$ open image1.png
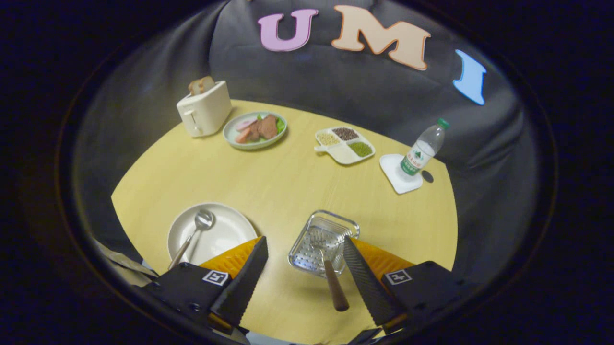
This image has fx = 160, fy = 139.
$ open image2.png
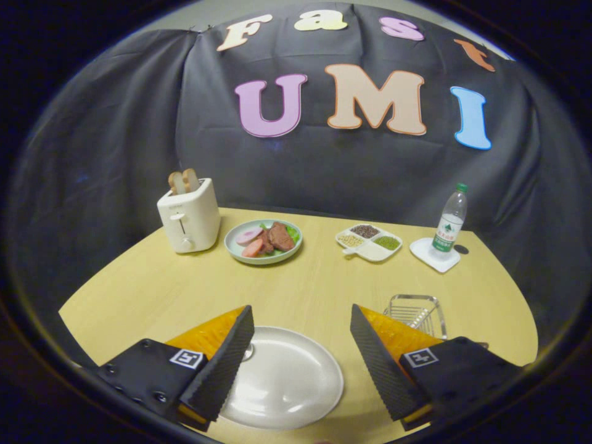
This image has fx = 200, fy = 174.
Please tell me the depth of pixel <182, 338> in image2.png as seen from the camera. 8.1 cm.
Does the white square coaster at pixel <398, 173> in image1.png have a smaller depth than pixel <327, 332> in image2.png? No.
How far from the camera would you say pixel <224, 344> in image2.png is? 8.1 cm.
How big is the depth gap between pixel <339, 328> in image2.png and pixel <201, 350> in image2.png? 20.8 cm.
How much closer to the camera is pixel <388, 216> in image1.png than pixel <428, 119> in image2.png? 17.0 cm.
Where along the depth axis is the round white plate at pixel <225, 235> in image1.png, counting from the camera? 26.0 cm.
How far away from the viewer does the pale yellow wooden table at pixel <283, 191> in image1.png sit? 34.4 cm.
